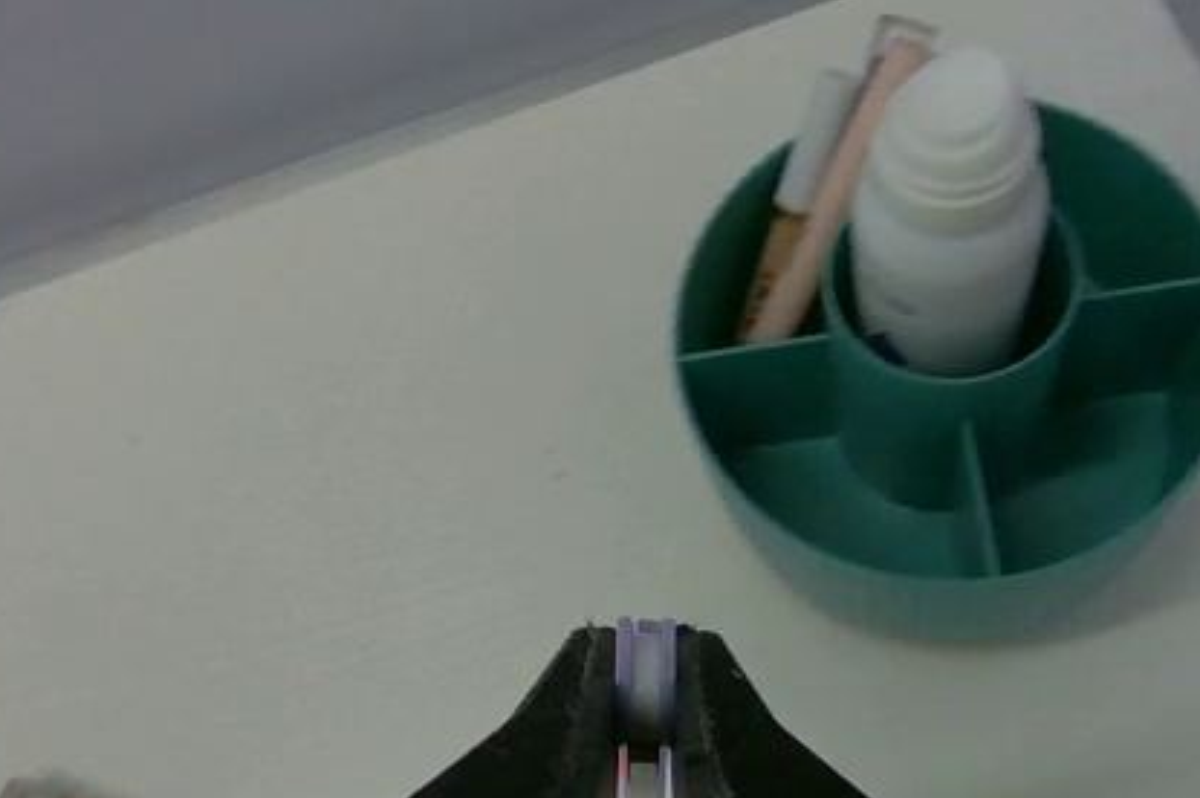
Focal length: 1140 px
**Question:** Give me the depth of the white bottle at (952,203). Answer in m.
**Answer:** 0.233 m

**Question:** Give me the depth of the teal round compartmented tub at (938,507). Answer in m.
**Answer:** 0.346 m

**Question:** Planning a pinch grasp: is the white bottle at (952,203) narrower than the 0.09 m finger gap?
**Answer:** yes

